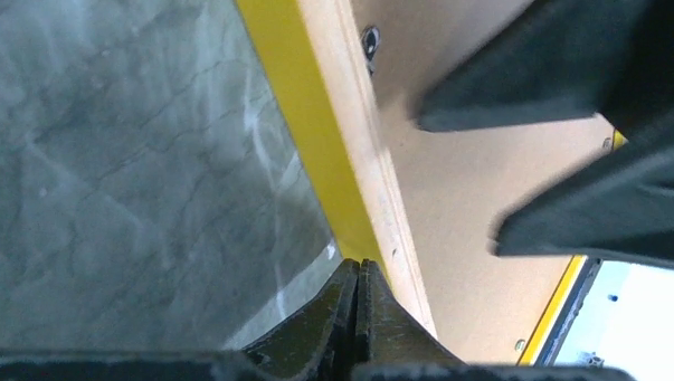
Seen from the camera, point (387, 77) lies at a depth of 0.16m.
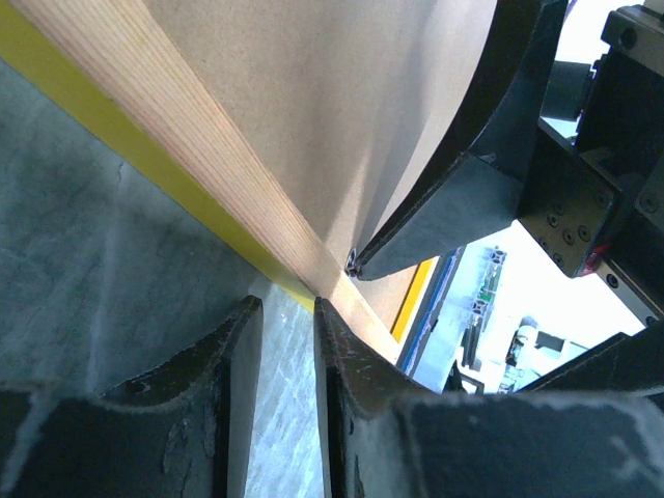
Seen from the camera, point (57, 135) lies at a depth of 0.08m.
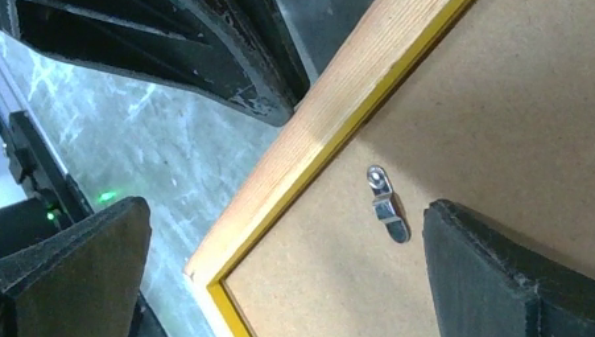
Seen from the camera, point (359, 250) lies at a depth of 0.18m.
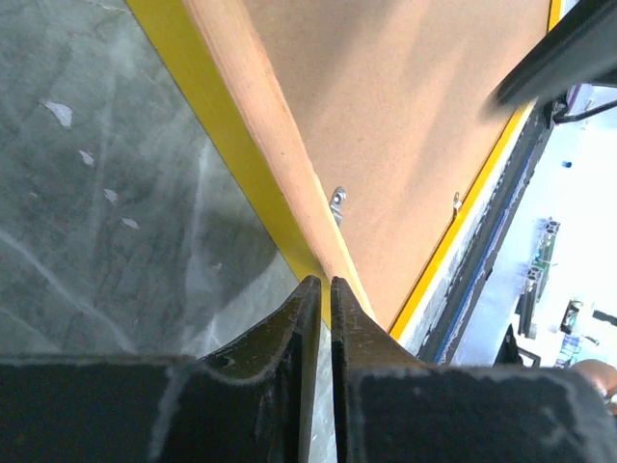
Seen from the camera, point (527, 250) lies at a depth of 0.74m.
